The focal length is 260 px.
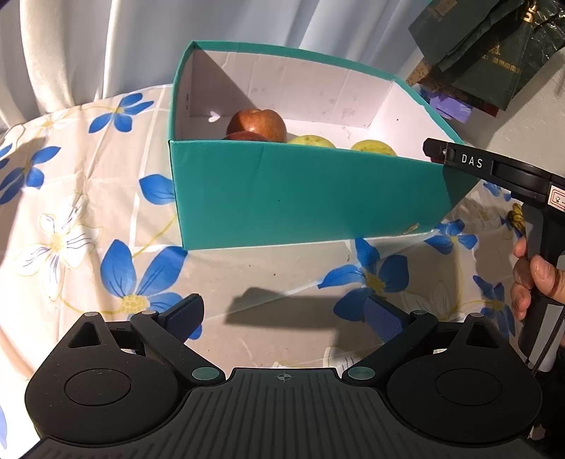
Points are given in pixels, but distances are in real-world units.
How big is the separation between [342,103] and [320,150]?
10.00 inches

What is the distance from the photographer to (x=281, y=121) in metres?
0.252

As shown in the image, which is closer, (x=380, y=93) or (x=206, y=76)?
(x=206, y=76)

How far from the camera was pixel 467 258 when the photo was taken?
0.924 ft

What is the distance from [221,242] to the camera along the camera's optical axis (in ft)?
0.682

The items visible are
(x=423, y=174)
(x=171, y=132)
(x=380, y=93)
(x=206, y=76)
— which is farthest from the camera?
(x=380, y=93)

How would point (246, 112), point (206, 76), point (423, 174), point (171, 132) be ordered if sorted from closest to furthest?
point (171, 132), point (423, 174), point (246, 112), point (206, 76)

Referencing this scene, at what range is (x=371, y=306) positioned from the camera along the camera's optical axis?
5.16 inches

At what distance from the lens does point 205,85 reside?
0.277 m

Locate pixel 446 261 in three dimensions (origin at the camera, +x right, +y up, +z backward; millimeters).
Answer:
(195, -34, -269)

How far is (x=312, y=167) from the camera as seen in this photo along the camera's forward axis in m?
0.155

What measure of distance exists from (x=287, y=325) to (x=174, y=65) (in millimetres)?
407

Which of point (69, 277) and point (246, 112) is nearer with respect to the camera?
point (69, 277)

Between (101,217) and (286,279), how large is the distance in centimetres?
17.9

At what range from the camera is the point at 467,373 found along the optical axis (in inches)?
1.88

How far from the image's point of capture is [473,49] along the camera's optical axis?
0.873 ft

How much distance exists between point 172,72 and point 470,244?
20.39 inches

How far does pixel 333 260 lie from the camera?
23.5cm

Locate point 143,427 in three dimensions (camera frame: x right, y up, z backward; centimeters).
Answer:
(-2.7, -3.8, -3.6)

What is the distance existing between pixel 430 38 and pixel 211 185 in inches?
18.20

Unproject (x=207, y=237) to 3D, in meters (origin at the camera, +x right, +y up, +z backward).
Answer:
(-0.057, -0.003, -0.197)

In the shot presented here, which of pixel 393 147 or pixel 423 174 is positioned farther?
pixel 393 147

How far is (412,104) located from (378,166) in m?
0.214
